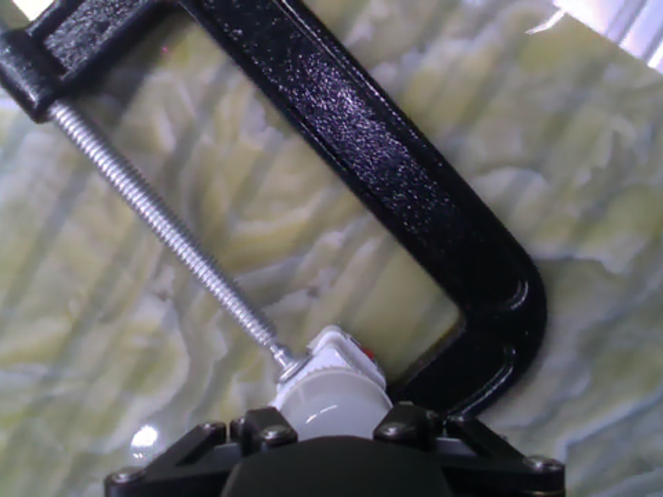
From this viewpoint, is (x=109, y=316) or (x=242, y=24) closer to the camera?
(x=242, y=24)

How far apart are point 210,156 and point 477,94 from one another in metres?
0.141

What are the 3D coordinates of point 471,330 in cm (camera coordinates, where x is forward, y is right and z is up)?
(31.5, 7.1, -4.2)

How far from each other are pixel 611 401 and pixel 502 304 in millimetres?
84

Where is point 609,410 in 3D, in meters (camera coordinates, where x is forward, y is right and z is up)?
(0.332, 0.148, -0.087)

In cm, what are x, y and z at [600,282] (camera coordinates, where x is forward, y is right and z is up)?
(32.2, 14.0, -1.8)

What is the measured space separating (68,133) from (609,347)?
29.6 cm

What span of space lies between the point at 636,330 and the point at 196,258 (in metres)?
0.230

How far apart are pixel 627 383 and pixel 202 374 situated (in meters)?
0.228

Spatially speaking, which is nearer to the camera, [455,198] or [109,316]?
[455,198]

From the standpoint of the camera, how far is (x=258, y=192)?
32.8 cm

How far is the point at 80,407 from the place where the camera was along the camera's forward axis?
1.148 ft

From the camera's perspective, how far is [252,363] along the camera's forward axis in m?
0.341

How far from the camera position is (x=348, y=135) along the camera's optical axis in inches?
12.11

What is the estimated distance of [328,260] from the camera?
331 mm

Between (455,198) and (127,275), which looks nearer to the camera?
(455,198)

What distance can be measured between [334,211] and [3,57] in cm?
17.7

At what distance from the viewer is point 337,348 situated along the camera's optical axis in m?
0.267

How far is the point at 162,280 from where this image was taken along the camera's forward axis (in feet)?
1.107

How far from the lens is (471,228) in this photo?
309mm

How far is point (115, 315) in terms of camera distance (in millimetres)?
342
